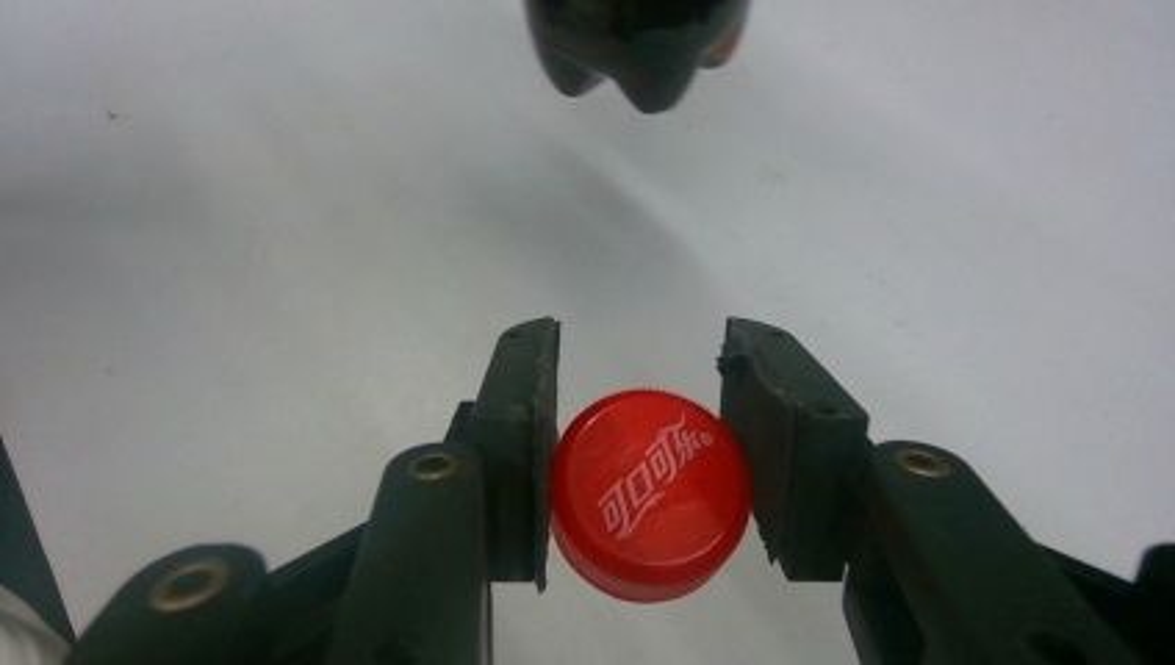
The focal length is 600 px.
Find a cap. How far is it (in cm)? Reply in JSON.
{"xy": [652, 511], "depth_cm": 7.6}
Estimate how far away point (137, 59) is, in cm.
28.3
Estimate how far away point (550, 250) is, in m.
0.226
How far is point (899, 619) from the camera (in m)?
0.063
